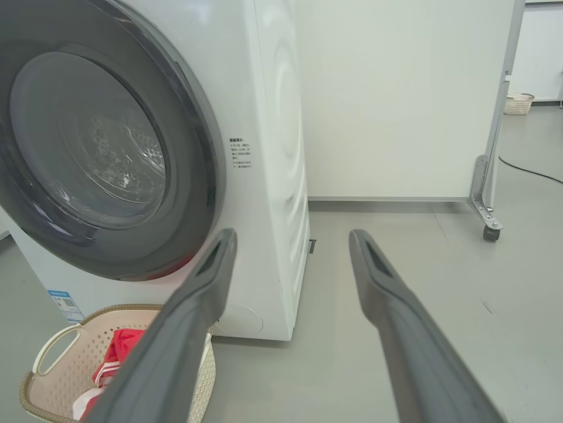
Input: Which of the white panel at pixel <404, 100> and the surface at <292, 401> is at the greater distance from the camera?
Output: white panel at pixel <404, 100>
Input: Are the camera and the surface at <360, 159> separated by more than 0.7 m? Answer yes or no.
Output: yes
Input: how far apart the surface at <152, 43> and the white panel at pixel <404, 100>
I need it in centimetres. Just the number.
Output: 76.2
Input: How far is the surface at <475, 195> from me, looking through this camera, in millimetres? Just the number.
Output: 984
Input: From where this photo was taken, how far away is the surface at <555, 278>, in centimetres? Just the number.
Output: 72.8
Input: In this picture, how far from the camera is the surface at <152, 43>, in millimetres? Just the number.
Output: 339
